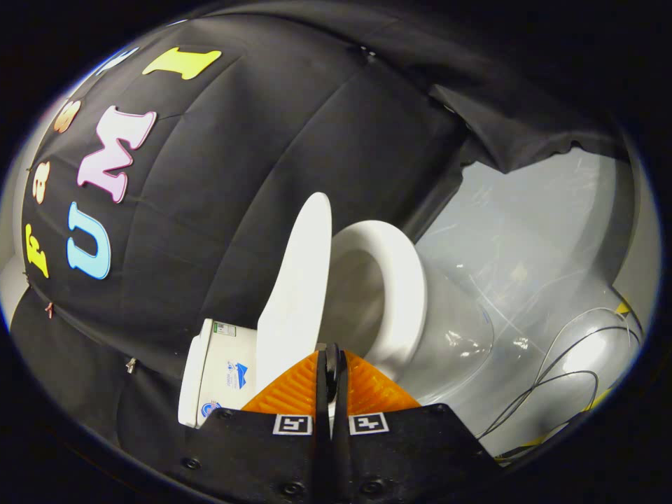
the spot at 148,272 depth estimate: 636 mm
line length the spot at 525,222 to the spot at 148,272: 1249 mm
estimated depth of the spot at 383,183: 742 mm
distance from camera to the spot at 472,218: 664 mm
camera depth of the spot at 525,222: 482 mm
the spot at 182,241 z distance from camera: 636 mm
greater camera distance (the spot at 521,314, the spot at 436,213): The spot at 436,213
